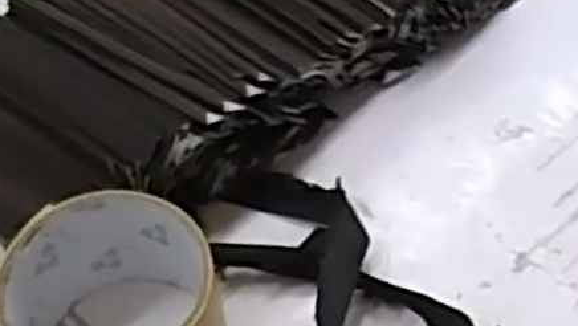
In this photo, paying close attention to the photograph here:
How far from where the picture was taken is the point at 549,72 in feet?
1.693

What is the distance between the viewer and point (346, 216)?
0.450m

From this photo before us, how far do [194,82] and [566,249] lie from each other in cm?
18.3

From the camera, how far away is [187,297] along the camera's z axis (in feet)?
1.447

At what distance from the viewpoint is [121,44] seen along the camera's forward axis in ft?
1.564

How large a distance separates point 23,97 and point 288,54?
0.126 metres

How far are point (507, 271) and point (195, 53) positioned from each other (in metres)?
0.176

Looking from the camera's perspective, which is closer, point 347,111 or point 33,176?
point 33,176

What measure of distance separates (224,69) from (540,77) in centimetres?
16.4

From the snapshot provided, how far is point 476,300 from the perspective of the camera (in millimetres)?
434

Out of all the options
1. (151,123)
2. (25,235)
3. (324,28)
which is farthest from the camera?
(324,28)

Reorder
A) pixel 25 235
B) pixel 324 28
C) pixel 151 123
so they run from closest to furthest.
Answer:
pixel 25 235 < pixel 151 123 < pixel 324 28

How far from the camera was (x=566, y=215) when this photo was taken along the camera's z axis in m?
0.457

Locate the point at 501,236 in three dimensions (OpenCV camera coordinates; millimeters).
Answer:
(96, 33, 451)

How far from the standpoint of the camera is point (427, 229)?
456 mm

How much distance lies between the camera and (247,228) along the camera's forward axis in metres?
0.469

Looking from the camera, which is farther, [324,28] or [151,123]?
[324,28]

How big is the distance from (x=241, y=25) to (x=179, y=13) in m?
0.033

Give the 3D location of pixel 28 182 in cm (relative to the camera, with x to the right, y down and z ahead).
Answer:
(-11.8, 0.9, 45.1)

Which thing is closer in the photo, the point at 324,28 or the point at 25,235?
the point at 25,235

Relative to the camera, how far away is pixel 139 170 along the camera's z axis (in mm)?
431

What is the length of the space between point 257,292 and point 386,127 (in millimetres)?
111

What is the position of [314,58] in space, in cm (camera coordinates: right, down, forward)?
(1.2, -4.9, 47.8)
